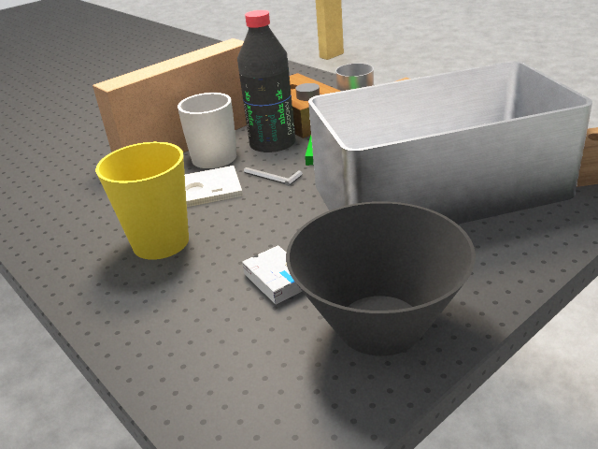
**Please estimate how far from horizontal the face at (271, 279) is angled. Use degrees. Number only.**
1

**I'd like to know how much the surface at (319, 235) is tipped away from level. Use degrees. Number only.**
65

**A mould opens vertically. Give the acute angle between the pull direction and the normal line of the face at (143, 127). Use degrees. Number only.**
90

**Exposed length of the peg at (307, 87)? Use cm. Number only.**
1.3

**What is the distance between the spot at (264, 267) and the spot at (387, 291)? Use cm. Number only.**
11.9

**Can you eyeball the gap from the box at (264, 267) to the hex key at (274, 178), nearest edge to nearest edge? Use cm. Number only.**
14.6

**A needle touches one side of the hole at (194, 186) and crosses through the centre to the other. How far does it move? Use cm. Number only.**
2.3

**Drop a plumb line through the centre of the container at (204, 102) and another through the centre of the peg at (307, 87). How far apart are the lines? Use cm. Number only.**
15.7

